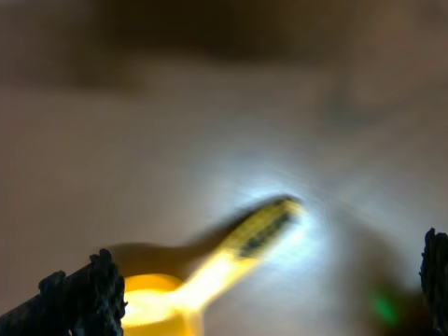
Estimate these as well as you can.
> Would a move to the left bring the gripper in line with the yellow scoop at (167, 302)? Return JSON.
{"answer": true}
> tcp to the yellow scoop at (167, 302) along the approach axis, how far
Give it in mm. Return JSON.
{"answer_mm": 74}
